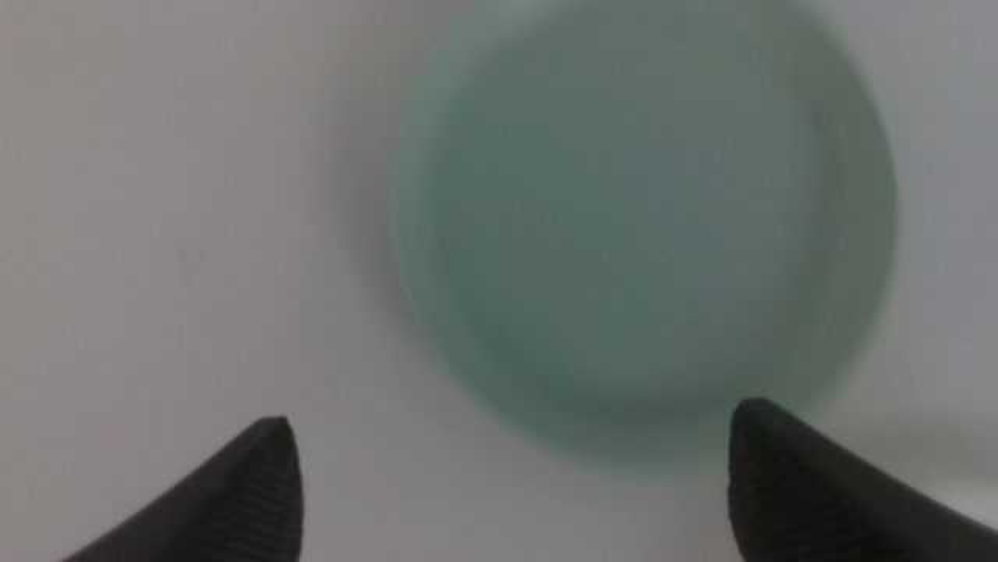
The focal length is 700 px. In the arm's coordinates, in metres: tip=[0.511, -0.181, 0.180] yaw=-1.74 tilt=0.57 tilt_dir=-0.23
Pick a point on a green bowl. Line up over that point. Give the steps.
Green bowl: at (646, 202)
Spot straight below the gripper: (503, 432)
Error right in the picture ≈ 0.060 m
Error up in the picture ≈ 0.087 m
Picture right, in the arm's axes = (cos(yaw), sin(yaw)) = (cos(-1.74), sin(-1.74)) = (-0.168, -0.986)
Picture up, in the arm's axes = (-sin(yaw), cos(yaw)) = (0.986, -0.168)
Move = error right * picture right + error up * picture up = 0.060 * (-0.168, -0.986) + 0.087 * (0.986, -0.168) = (0.076, -0.074) m
New position = tip + move = (0.511, -0.181) + (0.076, -0.074) = (0.587, -0.255) m
Distance to move = sqrt(0.076^2 + (-0.074)^2) = 0.106 m
Lined up before moving (within 0.02 m)? 0.106 >= 0.02, so no
